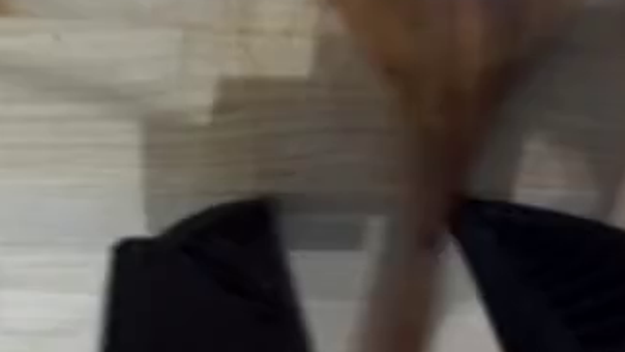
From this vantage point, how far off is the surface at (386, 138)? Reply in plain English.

The camera sees the surface at (386, 138) at a depth of 7.9 in.

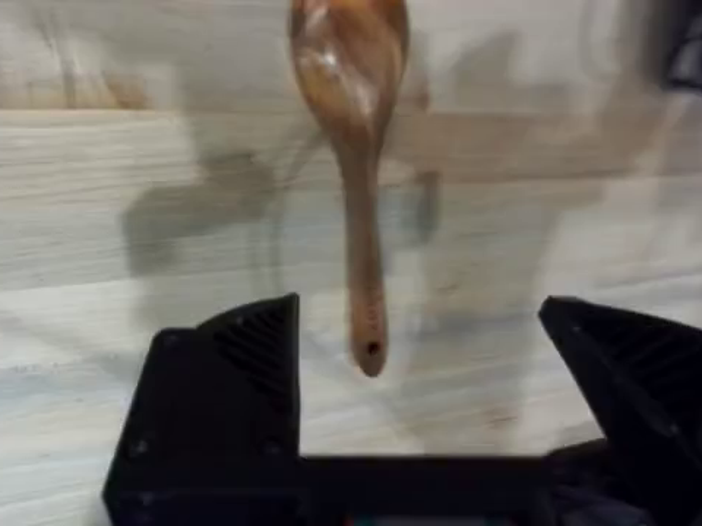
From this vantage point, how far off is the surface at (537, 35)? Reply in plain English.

The camera sees the surface at (537, 35) at a depth of 13.6 in.

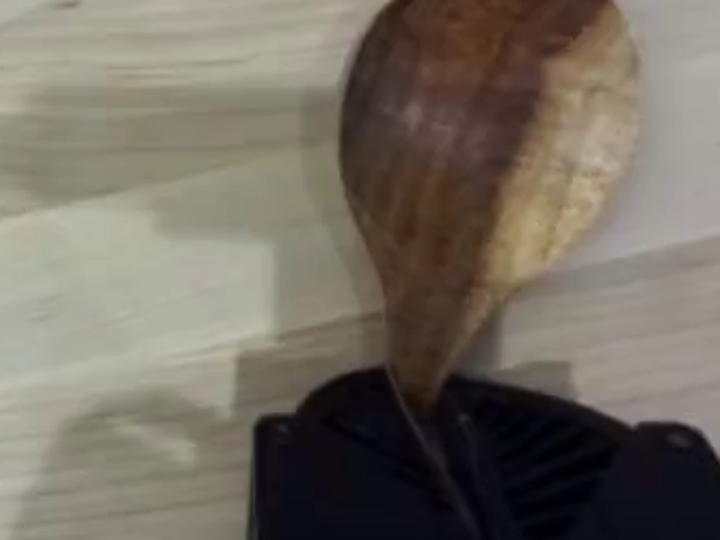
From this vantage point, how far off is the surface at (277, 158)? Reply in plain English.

The camera sees the surface at (277, 158) at a depth of 8.0 in.

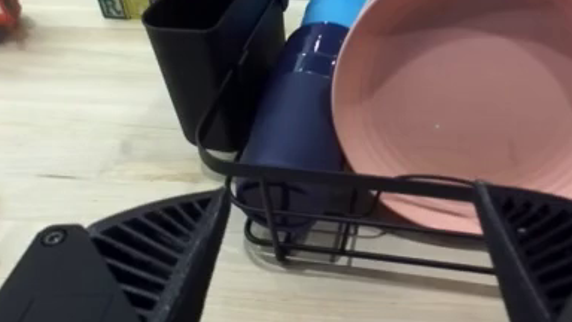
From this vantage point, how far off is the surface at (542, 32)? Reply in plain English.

The camera sees the surface at (542, 32) at a depth of 11.5 in.

